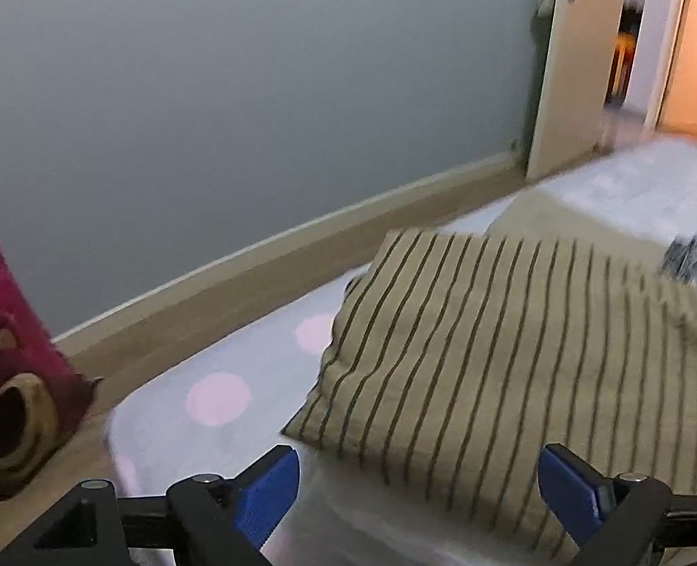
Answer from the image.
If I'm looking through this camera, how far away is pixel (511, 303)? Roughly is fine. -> 26 centimeters.
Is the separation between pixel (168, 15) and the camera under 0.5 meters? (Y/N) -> N.
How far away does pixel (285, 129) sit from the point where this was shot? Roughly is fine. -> 144 centimeters.
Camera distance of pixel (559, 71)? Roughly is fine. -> 189 centimeters.
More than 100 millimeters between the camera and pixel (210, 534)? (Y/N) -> N.
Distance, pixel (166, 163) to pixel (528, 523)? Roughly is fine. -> 128 centimeters.
